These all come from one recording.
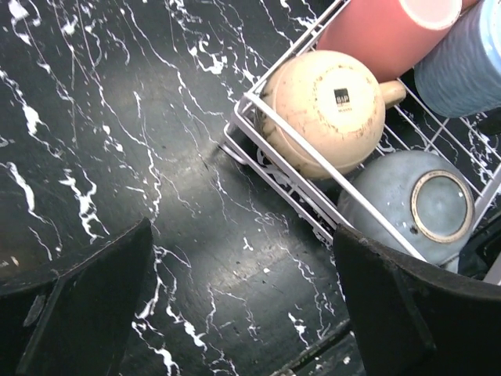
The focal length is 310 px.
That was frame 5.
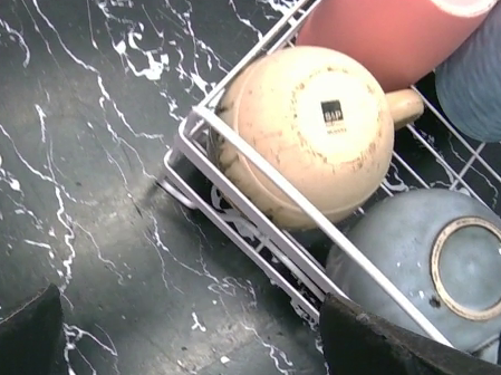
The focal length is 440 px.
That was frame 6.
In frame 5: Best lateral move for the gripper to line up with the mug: right.
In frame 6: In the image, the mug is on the right.
